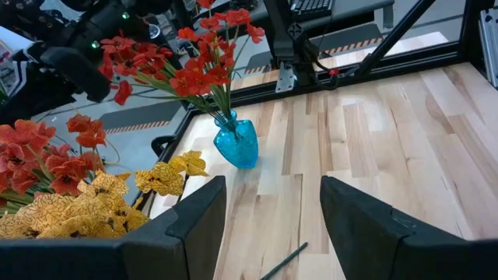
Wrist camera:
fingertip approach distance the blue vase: 14.8 in
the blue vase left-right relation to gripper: Left
